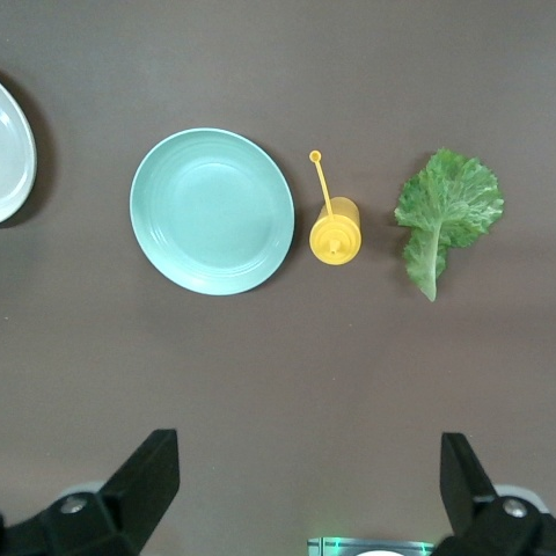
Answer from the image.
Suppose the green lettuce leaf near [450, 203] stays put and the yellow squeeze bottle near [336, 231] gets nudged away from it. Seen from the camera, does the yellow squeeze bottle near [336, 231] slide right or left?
left

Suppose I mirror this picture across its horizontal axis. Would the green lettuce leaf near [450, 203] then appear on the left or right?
right

